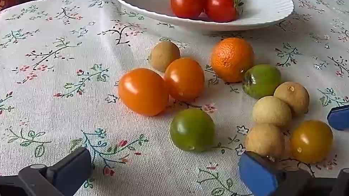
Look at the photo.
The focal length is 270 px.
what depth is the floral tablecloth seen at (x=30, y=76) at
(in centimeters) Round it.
22 centimeters
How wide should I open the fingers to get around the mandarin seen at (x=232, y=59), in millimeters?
32 millimeters
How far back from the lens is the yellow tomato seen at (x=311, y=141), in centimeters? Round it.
14 centimeters
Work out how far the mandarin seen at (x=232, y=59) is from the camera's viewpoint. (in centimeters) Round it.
20 centimeters
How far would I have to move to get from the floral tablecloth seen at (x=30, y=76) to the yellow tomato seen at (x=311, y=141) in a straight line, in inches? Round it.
9 inches
